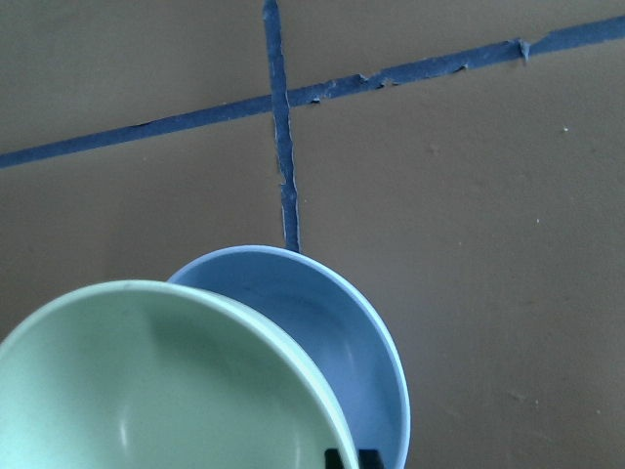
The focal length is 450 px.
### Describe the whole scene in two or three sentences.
A pale green round container overlaps a blue one near the bottom left of the view. They are seen from above against a brownish-grey surface. Strips of worn blue tape cross each other on the surface.

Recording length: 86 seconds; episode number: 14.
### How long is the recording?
86 seconds

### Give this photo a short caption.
Pale green container overlapping a blue one

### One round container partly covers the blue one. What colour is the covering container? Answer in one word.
Green

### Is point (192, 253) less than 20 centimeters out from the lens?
No.

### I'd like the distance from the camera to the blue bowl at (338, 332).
Around 24.1 centimeters.

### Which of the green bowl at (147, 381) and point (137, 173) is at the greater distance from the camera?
Point (137, 173) is farther.

